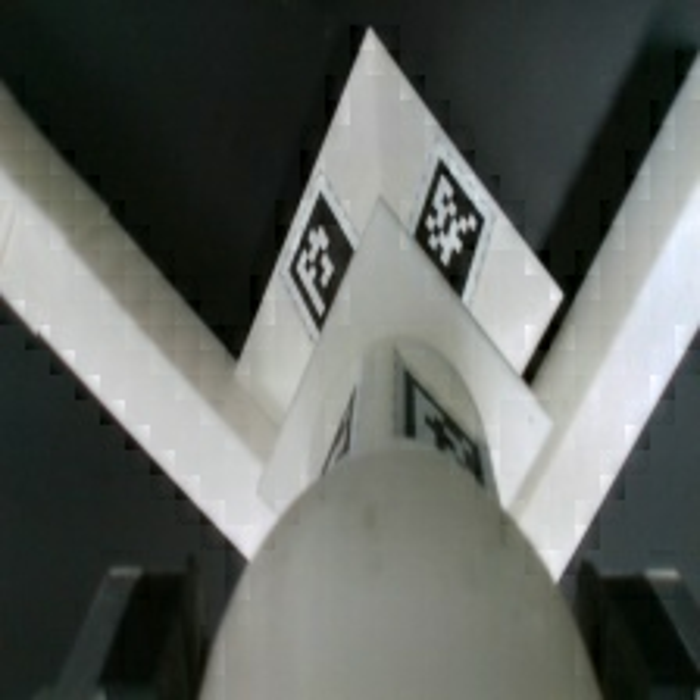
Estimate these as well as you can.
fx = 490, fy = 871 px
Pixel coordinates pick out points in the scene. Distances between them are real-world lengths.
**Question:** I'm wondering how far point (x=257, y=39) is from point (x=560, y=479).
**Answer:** 135 mm

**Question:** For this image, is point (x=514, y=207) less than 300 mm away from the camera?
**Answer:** yes

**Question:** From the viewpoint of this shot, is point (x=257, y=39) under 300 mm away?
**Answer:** yes

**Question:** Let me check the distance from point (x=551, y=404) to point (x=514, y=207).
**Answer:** 44 mm

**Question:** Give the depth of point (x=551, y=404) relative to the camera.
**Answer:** 166 mm

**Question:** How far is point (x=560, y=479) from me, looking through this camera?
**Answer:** 169 mm

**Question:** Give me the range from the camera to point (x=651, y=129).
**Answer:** 178 mm

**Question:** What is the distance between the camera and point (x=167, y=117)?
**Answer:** 178 mm

